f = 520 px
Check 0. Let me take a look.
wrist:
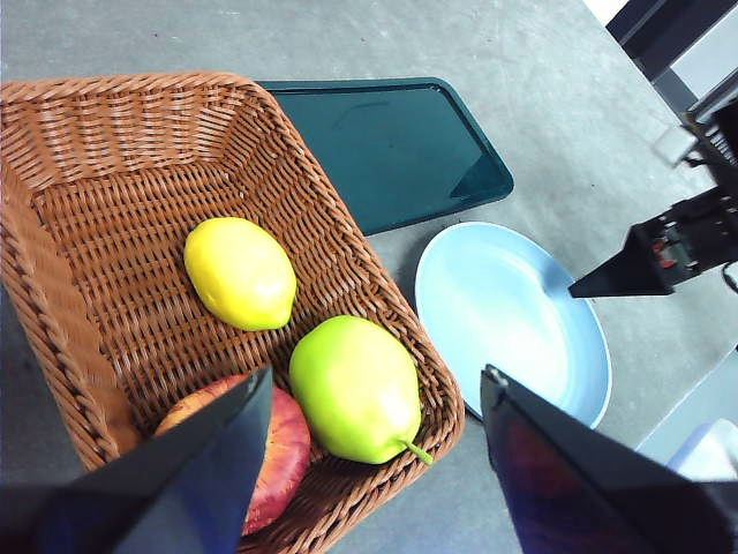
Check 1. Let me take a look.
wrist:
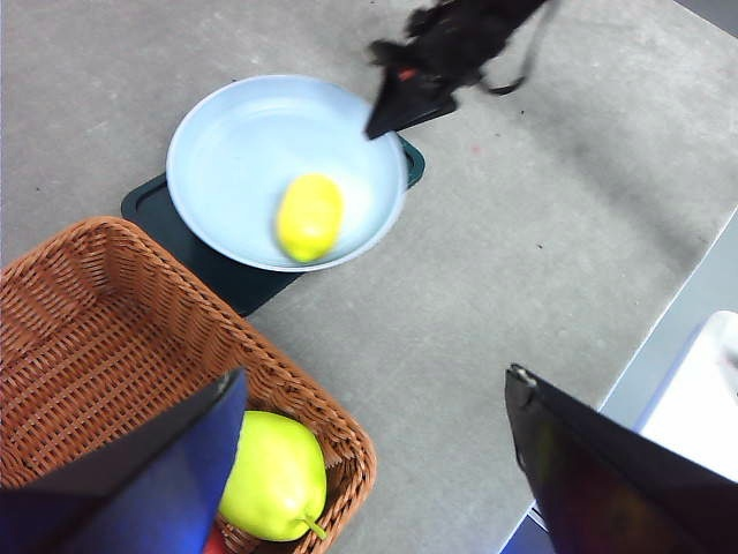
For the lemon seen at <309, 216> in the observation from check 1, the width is 2 in.
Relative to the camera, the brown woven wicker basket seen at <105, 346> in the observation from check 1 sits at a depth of 16 in.
